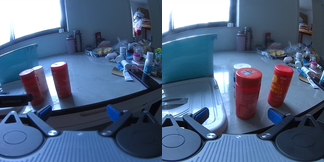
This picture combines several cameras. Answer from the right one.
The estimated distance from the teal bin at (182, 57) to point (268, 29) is 89 cm.
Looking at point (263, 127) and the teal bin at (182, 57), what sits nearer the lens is point (263, 127).
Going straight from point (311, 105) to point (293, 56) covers 55 cm.
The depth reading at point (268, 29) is 87 cm.
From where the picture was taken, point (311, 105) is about 24 cm away.
